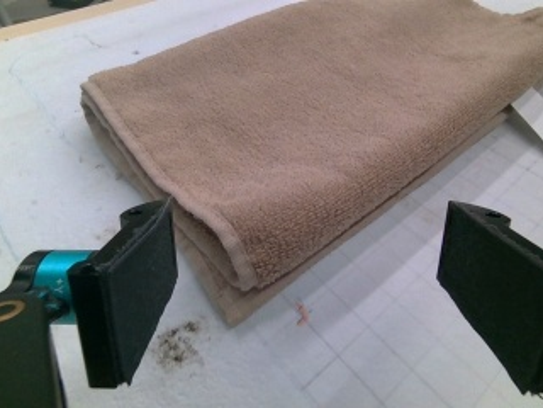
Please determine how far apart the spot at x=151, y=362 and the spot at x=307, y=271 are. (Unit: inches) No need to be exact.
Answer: 3
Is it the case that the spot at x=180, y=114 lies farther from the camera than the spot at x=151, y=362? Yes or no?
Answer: Yes
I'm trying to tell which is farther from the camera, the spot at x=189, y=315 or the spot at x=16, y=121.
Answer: spot at x=16, y=121
